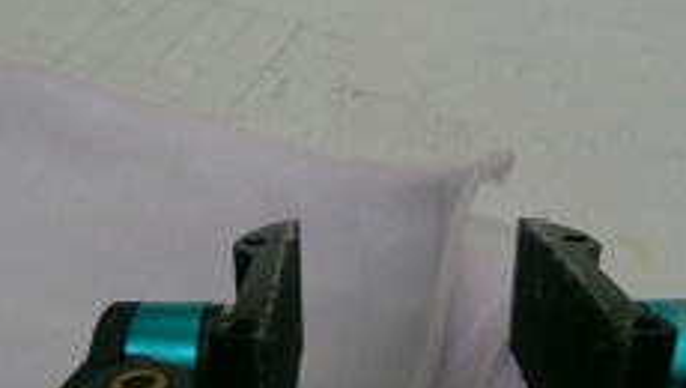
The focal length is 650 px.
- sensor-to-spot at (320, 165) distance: 18.9 centimetres
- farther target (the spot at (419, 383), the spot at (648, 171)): The spot at (648, 171)
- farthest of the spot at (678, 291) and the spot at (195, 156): The spot at (195, 156)
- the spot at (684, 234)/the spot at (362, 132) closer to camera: The spot at (684, 234)
